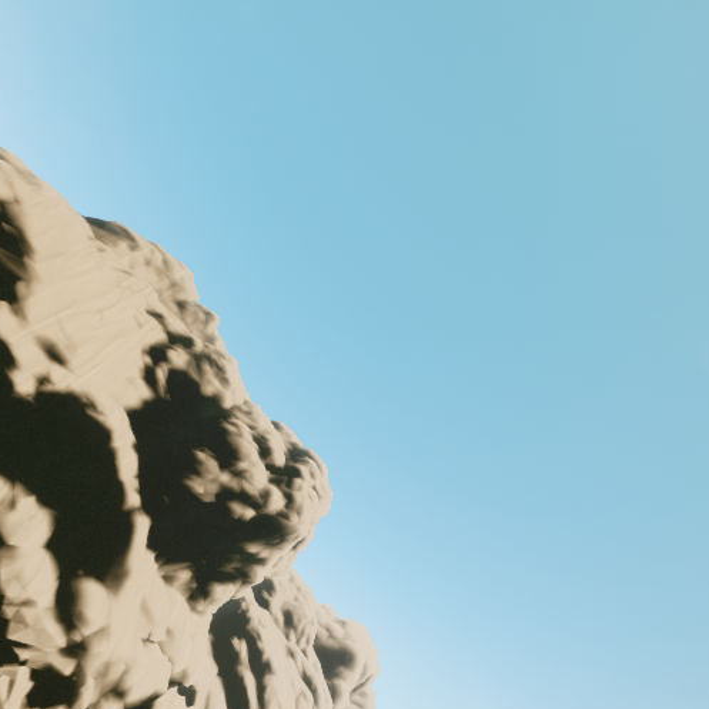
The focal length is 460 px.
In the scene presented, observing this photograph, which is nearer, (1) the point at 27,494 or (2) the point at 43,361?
(1) the point at 27,494

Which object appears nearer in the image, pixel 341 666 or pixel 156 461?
pixel 156 461

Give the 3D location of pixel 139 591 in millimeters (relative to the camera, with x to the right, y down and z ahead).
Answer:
(-12231, 13249, 24664)

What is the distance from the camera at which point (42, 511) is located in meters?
22.4

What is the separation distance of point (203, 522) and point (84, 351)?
44.6 feet

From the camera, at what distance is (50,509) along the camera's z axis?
74.9ft

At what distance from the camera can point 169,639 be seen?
2597cm

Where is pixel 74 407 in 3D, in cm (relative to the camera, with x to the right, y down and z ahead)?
(-1667, 311, 2563)

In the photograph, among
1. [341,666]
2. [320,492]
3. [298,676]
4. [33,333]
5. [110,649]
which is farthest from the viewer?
[341,666]

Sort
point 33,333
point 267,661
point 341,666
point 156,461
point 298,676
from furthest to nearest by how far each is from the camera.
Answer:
point 341,666
point 298,676
point 267,661
point 156,461
point 33,333

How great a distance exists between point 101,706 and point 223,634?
30.5m

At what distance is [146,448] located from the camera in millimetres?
29334

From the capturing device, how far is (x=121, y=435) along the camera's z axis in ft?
84.6

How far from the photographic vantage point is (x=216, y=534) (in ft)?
99.9

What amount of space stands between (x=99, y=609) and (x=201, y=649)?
972cm

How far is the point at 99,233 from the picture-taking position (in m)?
37.0

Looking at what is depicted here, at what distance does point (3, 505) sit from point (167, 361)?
16.4m

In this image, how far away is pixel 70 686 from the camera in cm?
1958

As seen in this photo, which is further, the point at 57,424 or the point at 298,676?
the point at 298,676

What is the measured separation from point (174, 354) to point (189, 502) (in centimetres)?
1260

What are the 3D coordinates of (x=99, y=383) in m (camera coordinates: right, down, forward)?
(-16.83, 1.86, 28.43)

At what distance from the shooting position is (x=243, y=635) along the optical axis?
48.7m

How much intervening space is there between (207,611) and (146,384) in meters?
16.4
